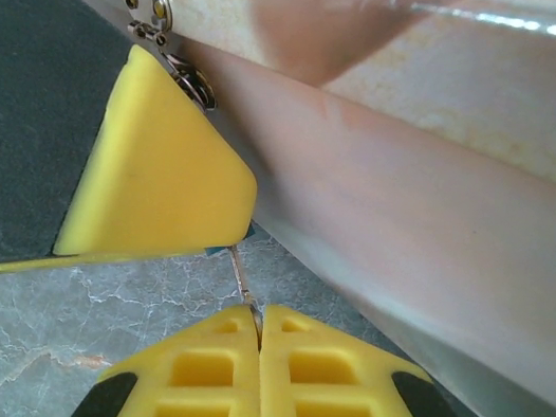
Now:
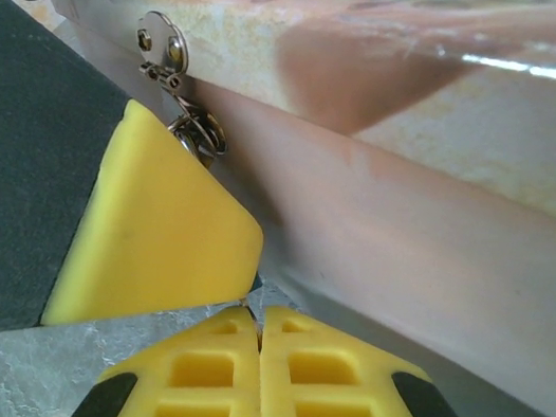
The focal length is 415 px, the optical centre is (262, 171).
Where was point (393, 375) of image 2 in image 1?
on the gripper
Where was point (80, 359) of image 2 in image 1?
[66, 299]
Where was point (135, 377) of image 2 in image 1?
on the gripper
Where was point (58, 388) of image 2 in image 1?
[44, 327]
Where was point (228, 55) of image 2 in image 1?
moved
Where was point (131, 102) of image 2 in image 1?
moved
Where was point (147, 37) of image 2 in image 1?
moved
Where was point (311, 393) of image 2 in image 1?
on the gripper
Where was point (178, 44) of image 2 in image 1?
moved
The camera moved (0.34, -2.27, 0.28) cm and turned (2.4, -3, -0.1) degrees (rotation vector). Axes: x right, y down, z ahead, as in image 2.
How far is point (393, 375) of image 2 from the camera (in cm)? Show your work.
Same point in image 1: it moves with the camera, so can't triangulate
Estimated depth ≈ 6.3 cm
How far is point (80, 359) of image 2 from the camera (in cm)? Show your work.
Same point in image 1: (66, 299)
Lens distortion: small
Corrected for the turn = (66, 299) rotated by (-2.4, 3, 0.1) degrees = (89, 315)
Shift in y = 315 − 359 = -44 px
Pixels from centre = 315 − 171 = 144 px
Depth = (focal length × move down − pixels from centre × move ahead) / shift = (415 × (-2.27) − 144 × 0.28) / (-44) = (-942.05 − 40.32) / (-44) = -982.37 / (-44) = 22.3 cm
